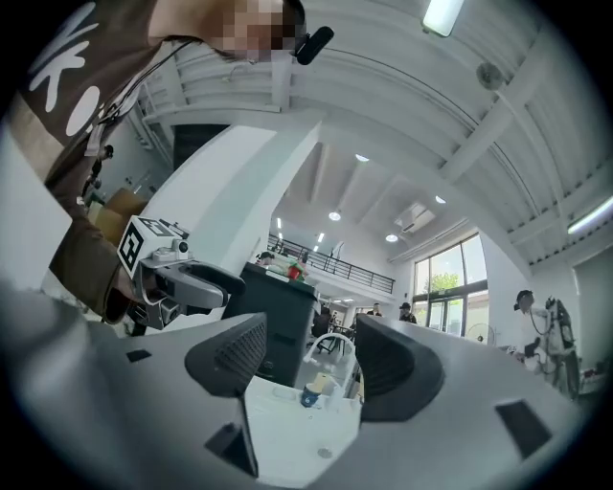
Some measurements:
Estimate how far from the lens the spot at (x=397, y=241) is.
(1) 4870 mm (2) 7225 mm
2
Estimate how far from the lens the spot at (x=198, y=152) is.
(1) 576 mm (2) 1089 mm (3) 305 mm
2
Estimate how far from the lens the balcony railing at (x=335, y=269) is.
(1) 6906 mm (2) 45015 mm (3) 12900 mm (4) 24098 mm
1
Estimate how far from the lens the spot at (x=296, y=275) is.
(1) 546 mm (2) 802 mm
2
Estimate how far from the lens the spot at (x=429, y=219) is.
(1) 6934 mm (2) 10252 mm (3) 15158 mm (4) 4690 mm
4
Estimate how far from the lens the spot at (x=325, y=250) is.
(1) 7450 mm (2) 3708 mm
1
